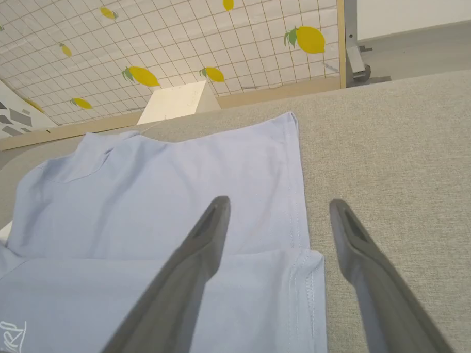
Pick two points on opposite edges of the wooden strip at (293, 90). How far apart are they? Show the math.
Physical size: about 40.8 cm
Edges: (219, 103), (339, 82)
Size in the image = sqrt((339 - 219)^2 + (103 - 82)^2) = 122 px
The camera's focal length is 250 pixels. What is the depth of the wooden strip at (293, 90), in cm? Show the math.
Distance from the camera = focal length * physical size / size in the image = 250 * 40.8 / 122 = 83.6 cm
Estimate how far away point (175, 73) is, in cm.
82.2
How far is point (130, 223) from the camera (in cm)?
29.5
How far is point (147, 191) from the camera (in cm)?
31.8
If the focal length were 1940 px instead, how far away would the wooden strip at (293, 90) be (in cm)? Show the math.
Distance from the camera = focal length * physical size / size in the image = 1940 * 40.8 / 122 = 648.8 cm
